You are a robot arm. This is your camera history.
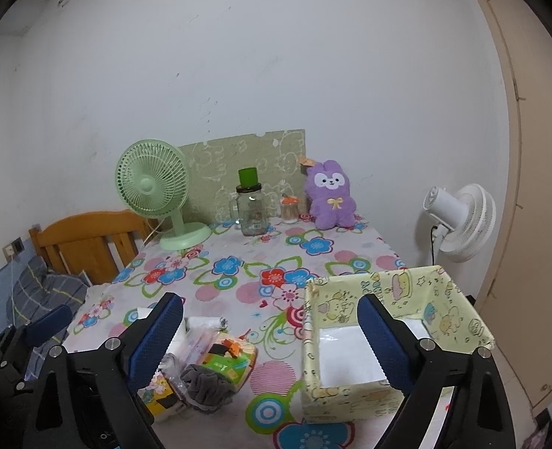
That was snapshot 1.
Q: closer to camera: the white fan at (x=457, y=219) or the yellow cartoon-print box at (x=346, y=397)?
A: The yellow cartoon-print box.
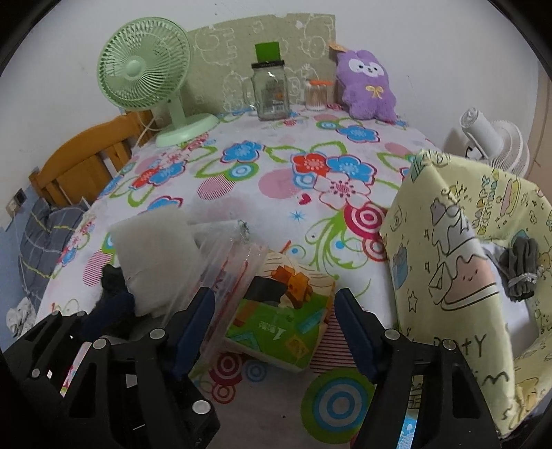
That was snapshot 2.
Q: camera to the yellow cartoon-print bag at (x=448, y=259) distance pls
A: 73 mm.
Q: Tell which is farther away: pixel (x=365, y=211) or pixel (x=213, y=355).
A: Pixel (x=365, y=211).
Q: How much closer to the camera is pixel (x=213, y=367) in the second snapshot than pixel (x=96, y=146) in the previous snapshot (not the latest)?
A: 526 mm.
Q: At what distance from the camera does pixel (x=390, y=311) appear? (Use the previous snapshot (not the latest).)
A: 276 mm.
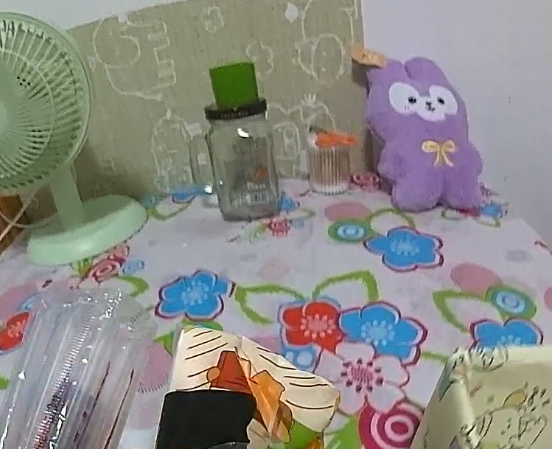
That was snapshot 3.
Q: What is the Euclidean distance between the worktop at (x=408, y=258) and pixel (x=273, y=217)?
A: 181 mm.
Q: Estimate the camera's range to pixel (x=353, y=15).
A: 586 mm.
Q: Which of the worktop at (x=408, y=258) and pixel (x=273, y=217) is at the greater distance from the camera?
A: Pixel (x=273, y=217).
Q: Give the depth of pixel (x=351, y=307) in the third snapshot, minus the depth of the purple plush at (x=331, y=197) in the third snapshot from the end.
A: -249 mm.
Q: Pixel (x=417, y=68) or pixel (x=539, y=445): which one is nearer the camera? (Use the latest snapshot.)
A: Pixel (x=539, y=445).
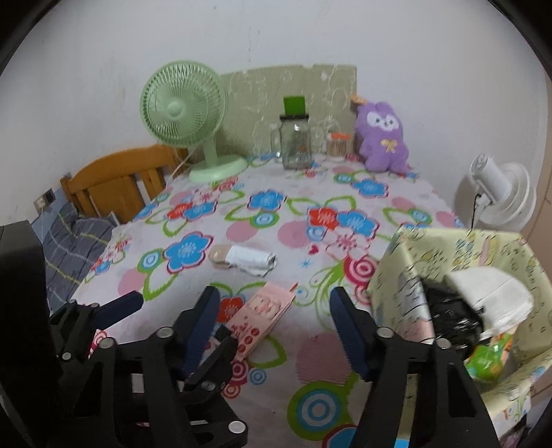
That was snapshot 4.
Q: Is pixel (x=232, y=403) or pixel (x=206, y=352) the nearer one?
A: Pixel (x=232, y=403).
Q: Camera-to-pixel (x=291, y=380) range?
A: 158 mm.
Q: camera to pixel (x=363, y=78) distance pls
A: 441 mm.
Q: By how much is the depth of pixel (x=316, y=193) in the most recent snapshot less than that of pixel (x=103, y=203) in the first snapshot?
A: 330 mm.
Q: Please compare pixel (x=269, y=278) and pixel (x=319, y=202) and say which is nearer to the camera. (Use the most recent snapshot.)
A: Pixel (x=269, y=278).
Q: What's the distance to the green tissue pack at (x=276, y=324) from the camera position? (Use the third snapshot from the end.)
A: 122 mm.
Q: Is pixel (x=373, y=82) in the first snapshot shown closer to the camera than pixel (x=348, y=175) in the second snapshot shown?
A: No.
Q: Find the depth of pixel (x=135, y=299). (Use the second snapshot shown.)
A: 131 mm.
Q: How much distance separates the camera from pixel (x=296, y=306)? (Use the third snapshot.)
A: 388 mm.
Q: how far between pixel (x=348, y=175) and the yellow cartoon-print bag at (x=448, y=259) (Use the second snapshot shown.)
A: 203 mm.
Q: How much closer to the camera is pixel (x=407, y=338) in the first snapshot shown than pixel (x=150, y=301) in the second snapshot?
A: 64 mm.
